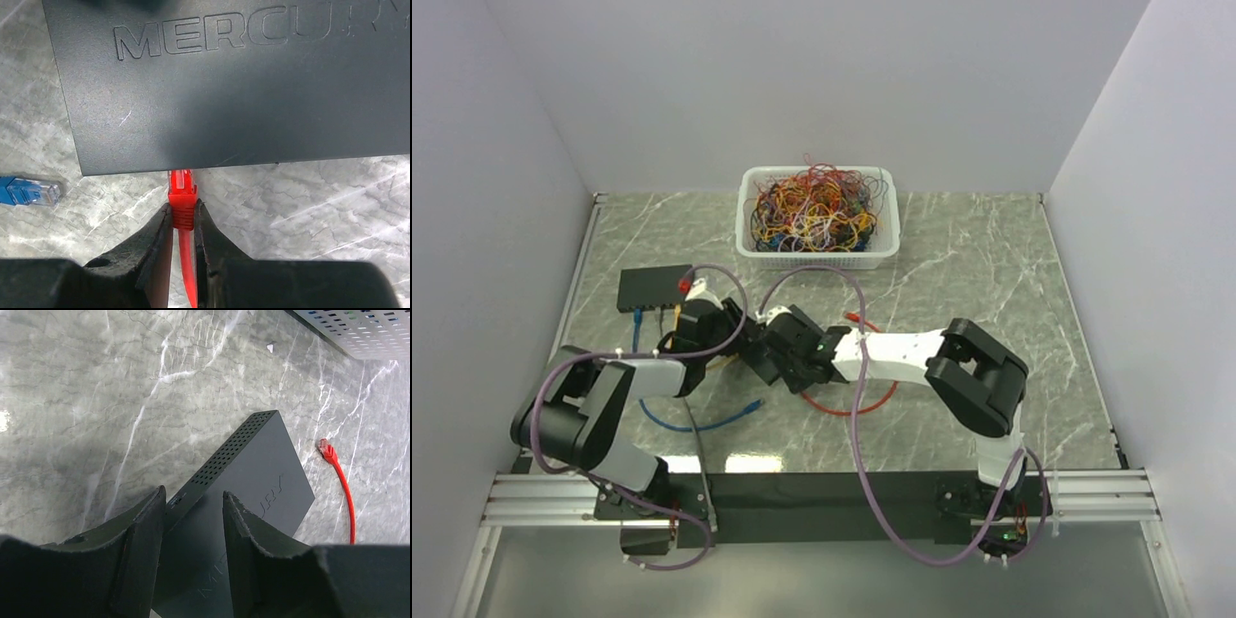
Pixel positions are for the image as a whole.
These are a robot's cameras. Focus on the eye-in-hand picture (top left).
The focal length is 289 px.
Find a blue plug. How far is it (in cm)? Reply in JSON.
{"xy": [24, 191], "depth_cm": 14.3}
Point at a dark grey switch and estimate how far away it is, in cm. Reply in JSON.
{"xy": [246, 80], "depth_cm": 10.5}
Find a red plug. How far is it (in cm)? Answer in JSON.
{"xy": [181, 192], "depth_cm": 13.9}
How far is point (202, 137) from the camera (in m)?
0.114
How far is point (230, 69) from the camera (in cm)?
10.4
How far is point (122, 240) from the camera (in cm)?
16.2
